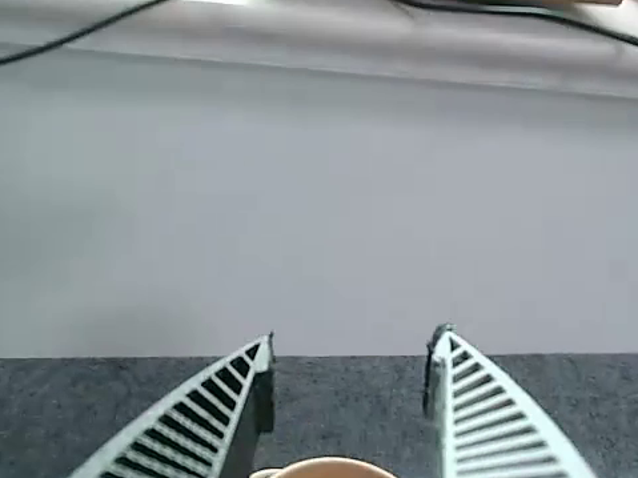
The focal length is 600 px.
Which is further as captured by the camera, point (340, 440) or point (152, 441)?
point (340, 440)

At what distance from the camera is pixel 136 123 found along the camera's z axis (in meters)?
0.326

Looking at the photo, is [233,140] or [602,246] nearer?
[233,140]

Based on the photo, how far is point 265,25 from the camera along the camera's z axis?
0.919 ft

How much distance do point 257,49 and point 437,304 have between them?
245 millimetres

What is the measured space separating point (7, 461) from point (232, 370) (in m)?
0.328

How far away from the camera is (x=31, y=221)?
357 mm

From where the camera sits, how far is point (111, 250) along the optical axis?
1.251 feet

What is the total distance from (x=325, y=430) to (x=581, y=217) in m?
0.228

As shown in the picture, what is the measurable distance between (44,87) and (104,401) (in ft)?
0.712

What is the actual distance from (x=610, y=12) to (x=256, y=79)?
0.625ft

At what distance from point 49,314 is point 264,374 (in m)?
0.335

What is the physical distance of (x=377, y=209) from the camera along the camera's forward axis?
1.275 ft

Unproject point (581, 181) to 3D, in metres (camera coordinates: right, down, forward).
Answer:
(0.168, -0.036, 0.392)

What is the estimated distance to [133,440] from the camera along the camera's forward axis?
0.094m

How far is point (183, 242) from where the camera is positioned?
0.385 m

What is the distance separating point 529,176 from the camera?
15.16 inches

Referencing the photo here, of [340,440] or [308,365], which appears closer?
[340,440]

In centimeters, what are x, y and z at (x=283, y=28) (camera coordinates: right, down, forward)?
(-1.7, -9.7, 28.3)

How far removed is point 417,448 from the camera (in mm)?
420

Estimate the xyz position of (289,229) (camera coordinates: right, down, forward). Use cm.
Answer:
(-1.9, -0.6, 38.9)

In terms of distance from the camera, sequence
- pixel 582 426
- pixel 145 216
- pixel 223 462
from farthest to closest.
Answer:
pixel 582 426 > pixel 145 216 > pixel 223 462

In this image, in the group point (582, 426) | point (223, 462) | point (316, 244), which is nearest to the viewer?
point (223, 462)
